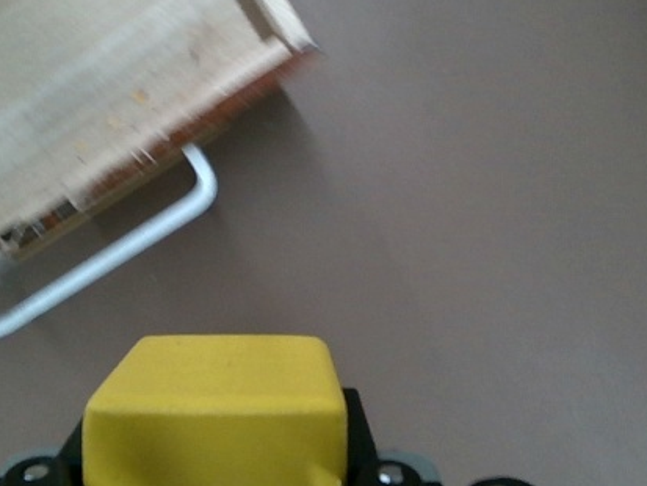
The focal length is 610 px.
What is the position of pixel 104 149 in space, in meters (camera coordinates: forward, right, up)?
(0.342, -0.128, 0.054)

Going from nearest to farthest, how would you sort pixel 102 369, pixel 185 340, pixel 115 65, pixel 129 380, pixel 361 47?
pixel 129 380 < pixel 185 340 < pixel 115 65 < pixel 361 47 < pixel 102 369

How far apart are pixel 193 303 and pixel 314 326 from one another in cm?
9.7

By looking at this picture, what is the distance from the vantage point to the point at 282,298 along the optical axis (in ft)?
1.582

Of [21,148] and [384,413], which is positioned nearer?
[21,148]

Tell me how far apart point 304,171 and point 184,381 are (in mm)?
354

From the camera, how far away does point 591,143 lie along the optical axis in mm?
473

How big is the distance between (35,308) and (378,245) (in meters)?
0.255

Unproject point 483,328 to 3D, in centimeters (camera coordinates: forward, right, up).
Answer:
(49.4, 12.4, -6.6)

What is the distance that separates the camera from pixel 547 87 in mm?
464

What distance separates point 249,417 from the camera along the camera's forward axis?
4.33 inches

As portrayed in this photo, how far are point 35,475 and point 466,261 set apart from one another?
407mm

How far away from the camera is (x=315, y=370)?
0.132 metres

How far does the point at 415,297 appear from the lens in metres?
0.487

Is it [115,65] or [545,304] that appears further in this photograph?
[545,304]

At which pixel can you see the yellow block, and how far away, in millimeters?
(215,441), 109 millimeters

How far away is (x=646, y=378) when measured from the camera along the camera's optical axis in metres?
0.507

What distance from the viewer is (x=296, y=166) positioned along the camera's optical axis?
46.5 centimetres
